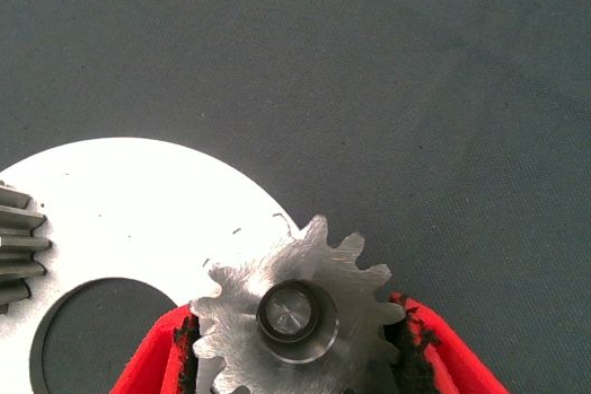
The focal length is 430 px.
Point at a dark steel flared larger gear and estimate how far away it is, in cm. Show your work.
Position in the image: (293, 323)
Endpoints: (216, 377), (374, 294)
Span in pixels = sqrt((374 - 216)^2 + (377 - 294)^2) = 178 px
Real span ≈ 3.4 cm
Depth = focal length * real span / span in pixels = 430 * 3.4 / 178 = 8.2 cm
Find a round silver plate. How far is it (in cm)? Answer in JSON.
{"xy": [141, 210], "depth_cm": 13.3}
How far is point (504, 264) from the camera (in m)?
0.139
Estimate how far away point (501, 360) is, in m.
0.135
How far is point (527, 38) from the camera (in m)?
0.149
